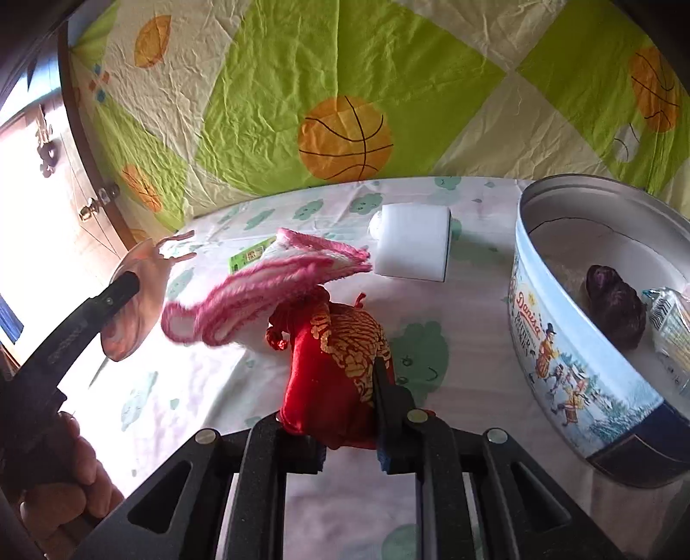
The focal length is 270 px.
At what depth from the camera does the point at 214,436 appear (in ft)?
0.213

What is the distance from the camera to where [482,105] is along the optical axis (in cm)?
24.9

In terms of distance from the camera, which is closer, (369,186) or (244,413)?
(244,413)

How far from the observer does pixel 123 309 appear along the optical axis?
135 millimetres

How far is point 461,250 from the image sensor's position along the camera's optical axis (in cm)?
22.6

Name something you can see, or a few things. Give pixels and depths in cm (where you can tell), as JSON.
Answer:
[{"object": "tin", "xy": [574, 379]}, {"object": "red pouch", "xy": [332, 371], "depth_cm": 8.5}]

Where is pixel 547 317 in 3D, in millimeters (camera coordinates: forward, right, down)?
(98, 93, 10)

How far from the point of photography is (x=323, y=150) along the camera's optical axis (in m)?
0.358

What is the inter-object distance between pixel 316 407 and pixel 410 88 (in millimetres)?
362

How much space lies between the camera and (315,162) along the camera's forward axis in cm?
38.1

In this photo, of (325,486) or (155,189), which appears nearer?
(325,486)

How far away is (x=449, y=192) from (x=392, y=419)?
32.9cm

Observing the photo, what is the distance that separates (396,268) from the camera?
0.198m

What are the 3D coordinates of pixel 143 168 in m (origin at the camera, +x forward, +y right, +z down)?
(0.447, -0.503, -0.315)

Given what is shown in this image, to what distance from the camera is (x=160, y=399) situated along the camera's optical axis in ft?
0.585

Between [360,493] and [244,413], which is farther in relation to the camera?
[244,413]

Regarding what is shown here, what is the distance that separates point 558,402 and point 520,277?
2.94 inches

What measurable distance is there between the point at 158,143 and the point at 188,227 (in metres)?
0.223
